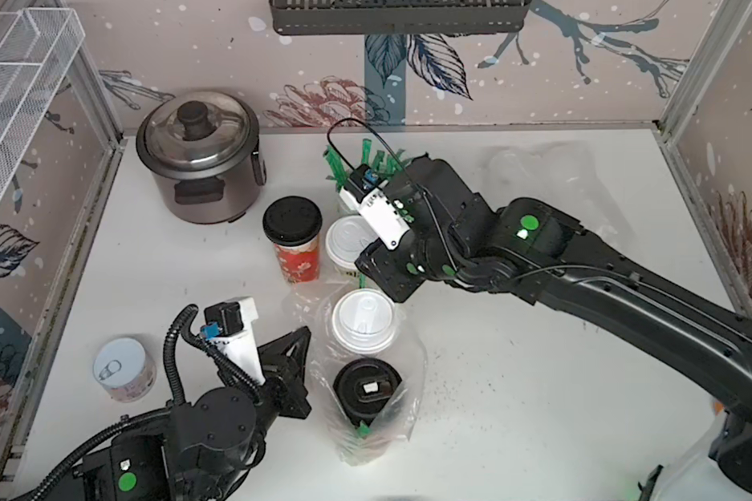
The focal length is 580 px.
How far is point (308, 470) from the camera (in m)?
0.822
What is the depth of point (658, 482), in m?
0.647
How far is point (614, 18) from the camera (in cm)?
108.9
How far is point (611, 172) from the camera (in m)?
1.158
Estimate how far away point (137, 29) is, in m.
1.099
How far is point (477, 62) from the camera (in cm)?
116.7
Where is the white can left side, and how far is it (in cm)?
(122, 365), 85.6 cm
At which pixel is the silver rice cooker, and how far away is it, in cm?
(202, 158), 93.6 cm
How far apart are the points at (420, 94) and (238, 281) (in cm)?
53.9
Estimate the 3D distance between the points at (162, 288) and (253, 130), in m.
0.318
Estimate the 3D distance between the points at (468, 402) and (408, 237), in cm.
38.1
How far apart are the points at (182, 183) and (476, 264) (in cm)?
61.9
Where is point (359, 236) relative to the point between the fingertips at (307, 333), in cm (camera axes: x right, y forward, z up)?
6.2, 13.9, 10.4
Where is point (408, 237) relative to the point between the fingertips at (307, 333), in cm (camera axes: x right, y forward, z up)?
11.6, -8.7, 12.5
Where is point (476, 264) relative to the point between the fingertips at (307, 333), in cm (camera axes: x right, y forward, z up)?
16.6, -20.0, 11.3
